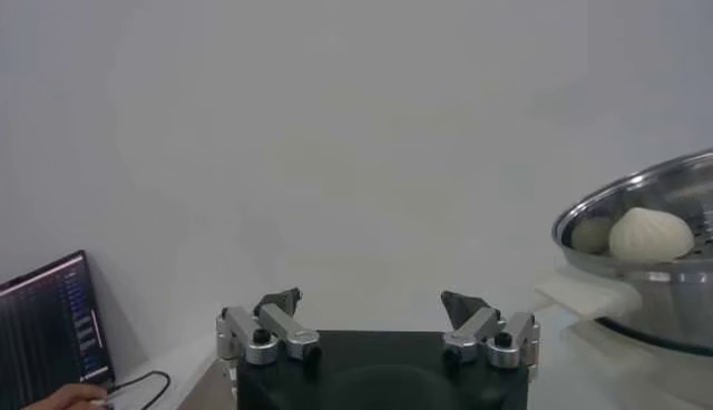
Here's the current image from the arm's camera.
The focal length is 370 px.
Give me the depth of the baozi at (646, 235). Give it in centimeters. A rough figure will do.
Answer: About 41 centimeters.
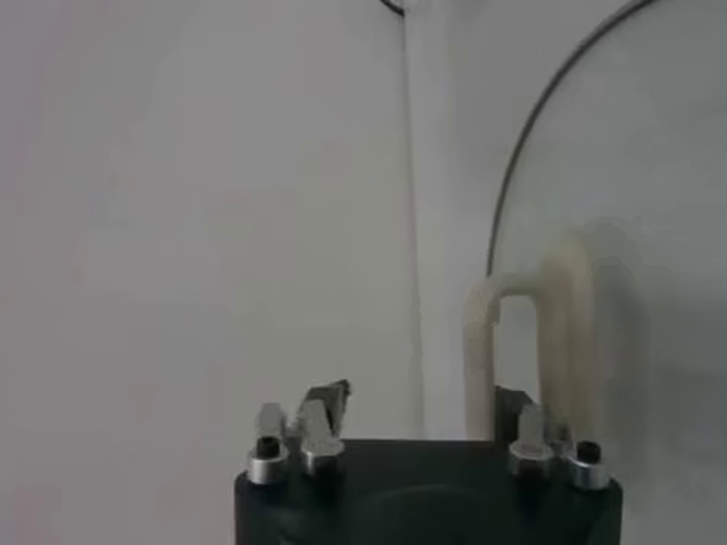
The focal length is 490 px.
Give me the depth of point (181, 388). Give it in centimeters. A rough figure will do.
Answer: About 54 centimeters.
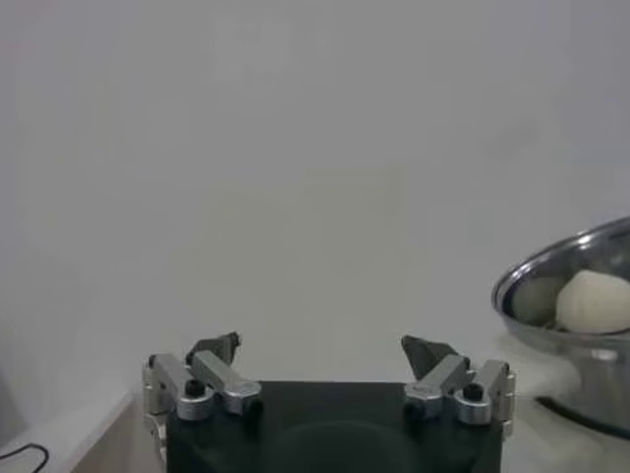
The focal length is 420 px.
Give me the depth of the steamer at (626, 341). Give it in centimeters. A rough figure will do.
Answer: About 27 centimeters.
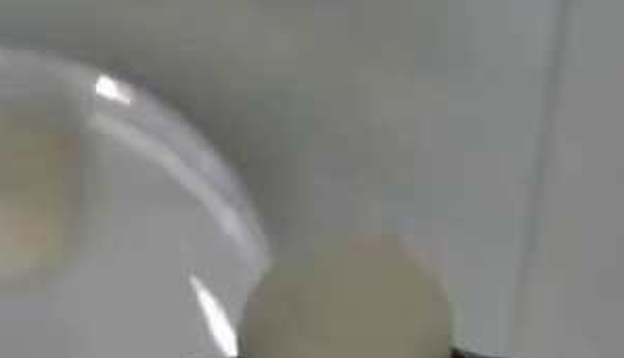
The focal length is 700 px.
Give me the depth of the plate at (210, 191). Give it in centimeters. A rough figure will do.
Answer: About 40 centimeters.
